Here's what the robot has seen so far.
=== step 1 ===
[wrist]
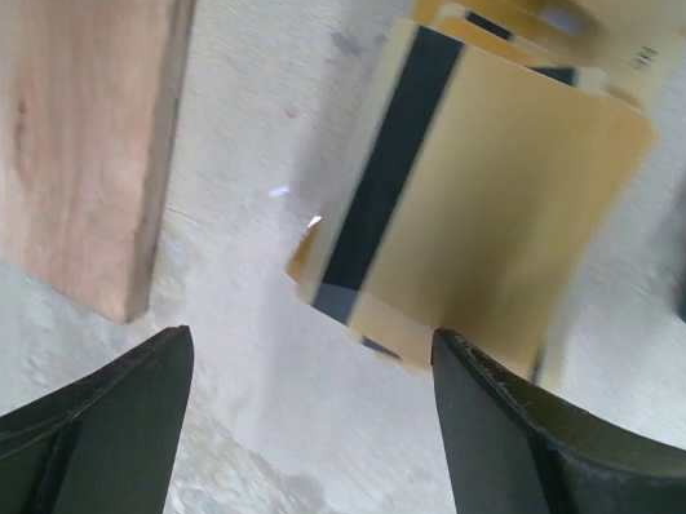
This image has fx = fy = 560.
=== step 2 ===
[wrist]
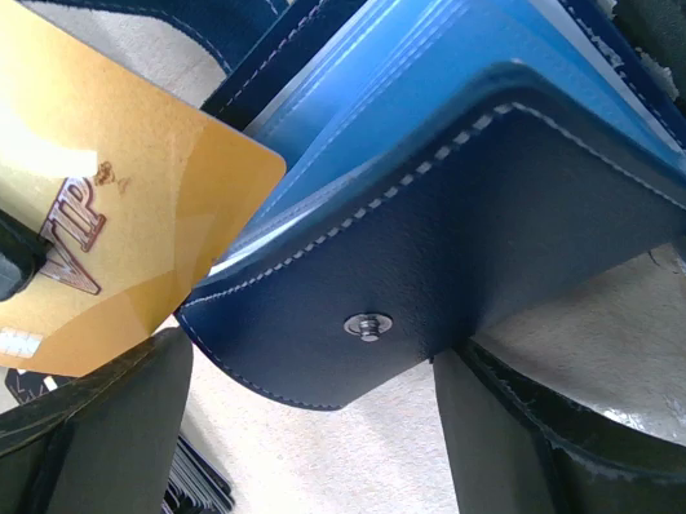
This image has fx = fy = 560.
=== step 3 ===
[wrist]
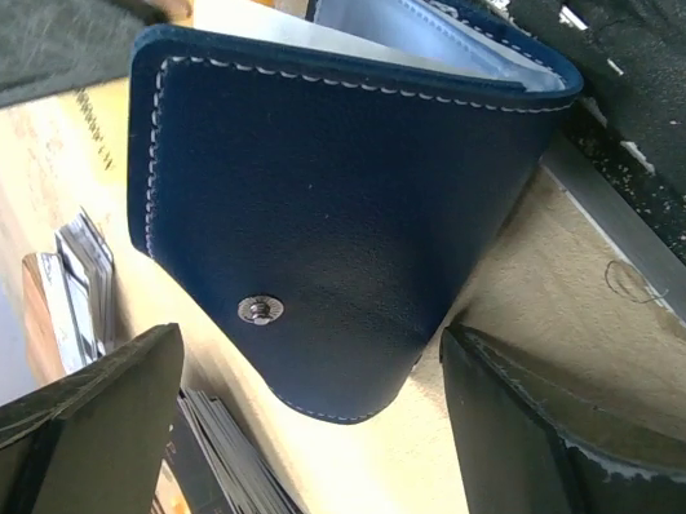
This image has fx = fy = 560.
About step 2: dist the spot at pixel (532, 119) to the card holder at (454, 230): 24 mm
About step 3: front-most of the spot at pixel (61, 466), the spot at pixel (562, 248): the spot at pixel (61, 466)
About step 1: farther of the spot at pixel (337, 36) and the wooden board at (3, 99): the wooden board at (3, 99)
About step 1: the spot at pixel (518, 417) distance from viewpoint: 86 mm
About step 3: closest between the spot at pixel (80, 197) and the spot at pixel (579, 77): the spot at pixel (579, 77)
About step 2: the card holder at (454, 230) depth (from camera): 92 mm
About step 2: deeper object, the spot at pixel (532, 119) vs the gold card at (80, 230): the gold card at (80, 230)
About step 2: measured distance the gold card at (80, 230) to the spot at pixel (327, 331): 53 mm
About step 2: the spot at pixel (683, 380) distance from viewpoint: 123 mm
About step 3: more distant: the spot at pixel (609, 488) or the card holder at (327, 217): the card holder at (327, 217)
